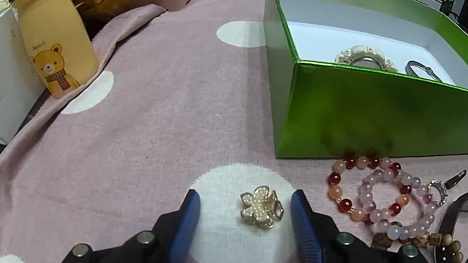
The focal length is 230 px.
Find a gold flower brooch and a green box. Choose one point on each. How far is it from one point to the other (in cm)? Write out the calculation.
Gold flower brooch: pixel (261, 207), depth ~ 11.7 cm
Green box: pixel (386, 109), depth ~ 10.4 cm
Offset across the image ~ 8.4 cm
Depth offset = 11.7 - 10.4 = 1.3 cm
Straight-line distance = sqrt(offset across the image**2 + depth offset**2) = sqrt(8.4**2 + 1.3**2) = 8.5 cm
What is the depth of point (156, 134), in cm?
15.5
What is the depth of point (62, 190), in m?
0.122
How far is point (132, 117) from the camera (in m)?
0.164
